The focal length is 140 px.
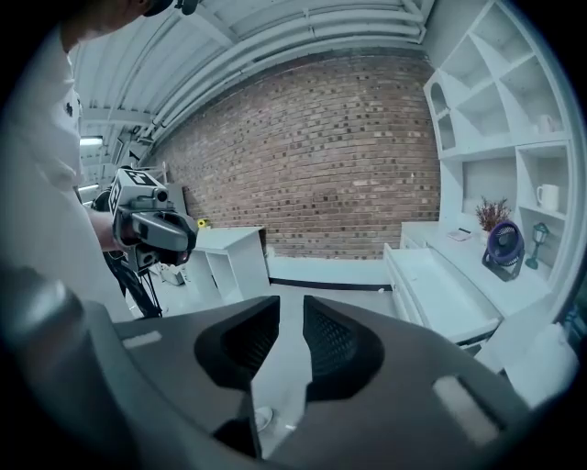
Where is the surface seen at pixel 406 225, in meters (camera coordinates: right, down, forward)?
(0.888, -0.036, 0.913)

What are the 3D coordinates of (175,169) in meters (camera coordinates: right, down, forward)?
(-1.991, -1.021, 1.802)

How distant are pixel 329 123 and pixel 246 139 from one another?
0.88m

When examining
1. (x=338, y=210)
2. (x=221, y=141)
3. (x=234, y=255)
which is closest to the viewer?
(x=234, y=255)

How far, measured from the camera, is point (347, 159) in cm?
108.3

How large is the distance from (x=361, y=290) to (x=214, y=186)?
7.084 ft

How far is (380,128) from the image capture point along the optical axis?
0.91 metres

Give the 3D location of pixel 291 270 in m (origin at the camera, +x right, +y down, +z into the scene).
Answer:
(-0.031, 0.468, 1.564)

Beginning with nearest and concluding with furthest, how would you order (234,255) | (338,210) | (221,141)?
(234,255) → (338,210) → (221,141)

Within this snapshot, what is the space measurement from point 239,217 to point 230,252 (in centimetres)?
67.7

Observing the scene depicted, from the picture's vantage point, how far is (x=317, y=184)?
4.045ft

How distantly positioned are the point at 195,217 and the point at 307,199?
1.79 meters

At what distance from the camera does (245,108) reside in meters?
1.19

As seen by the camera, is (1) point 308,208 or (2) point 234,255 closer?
(2) point 234,255

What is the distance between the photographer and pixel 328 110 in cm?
99.3

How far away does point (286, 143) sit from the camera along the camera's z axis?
119.9 centimetres

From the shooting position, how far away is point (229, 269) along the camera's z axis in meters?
1.22

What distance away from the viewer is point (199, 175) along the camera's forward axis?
165.0 centimetres

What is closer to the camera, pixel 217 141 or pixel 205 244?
pixel 205 244

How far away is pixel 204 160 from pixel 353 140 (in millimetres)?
1807

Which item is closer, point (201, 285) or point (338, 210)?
point (338, 210)

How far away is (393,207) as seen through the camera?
1.06m

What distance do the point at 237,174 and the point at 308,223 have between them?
98.4cm
